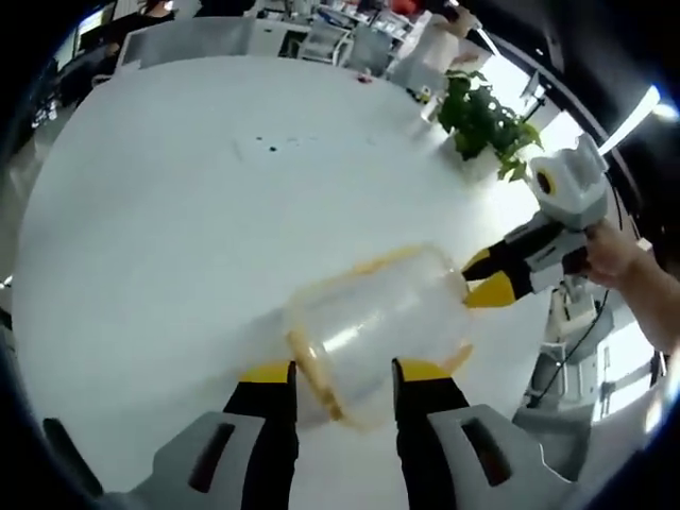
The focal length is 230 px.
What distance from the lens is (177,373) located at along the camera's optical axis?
0.422 feet

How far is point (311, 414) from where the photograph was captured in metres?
0.160

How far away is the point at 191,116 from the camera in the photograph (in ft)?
0.853

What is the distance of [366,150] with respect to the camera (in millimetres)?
387

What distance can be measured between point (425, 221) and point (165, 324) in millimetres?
375

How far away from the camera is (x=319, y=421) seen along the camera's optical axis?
0.160 meters

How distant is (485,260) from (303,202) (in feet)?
0.716

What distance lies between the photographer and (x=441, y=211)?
1.291ft

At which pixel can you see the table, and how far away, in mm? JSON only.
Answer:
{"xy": [159, 213], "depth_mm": 180}

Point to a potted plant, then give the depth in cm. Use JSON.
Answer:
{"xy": [483, 117], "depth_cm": 41.2}

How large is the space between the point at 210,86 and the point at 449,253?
1.946 feet

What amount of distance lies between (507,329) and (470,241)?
189 mm

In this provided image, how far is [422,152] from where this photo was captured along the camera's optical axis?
50.2 cm

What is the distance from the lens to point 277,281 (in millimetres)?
208

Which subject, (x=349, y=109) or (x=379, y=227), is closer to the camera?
(x=379, y=227)

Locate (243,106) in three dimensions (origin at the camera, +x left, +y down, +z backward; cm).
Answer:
(18.7, -27.6, -31.8)

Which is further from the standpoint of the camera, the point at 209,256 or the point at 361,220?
the point at 361,220

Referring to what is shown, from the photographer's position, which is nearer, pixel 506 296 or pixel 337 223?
pixel 506 296

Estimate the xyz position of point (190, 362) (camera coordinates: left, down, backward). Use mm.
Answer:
(127, 87, -138)
